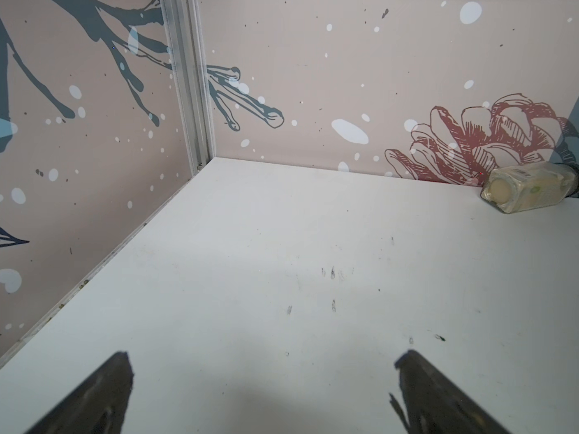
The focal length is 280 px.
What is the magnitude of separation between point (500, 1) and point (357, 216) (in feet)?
0.986

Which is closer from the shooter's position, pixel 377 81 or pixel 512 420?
pixel 512 420

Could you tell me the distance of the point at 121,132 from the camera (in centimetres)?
35.2

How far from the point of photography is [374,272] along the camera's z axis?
29.0 centimetres

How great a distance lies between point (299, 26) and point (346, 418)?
44.4 centimetres

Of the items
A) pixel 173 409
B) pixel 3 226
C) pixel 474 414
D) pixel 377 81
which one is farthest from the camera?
pixel 377 81

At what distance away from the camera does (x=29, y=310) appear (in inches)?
10.62

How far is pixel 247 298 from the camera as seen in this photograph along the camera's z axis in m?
0.258

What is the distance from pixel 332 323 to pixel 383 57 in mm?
356

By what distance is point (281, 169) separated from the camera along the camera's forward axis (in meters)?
0.463

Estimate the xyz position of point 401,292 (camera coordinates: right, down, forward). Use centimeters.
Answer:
(10.2, 6.4, 27.1)

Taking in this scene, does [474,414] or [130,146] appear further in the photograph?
[130,146]

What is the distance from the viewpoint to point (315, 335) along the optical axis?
9.17 inches

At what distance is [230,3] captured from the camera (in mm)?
402

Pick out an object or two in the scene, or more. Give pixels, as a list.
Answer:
- clear bottle [527,186]

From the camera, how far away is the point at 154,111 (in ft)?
1.330

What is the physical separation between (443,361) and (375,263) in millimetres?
98

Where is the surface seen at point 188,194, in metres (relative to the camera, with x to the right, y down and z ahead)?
(-0.151, -0.032, 0.399)
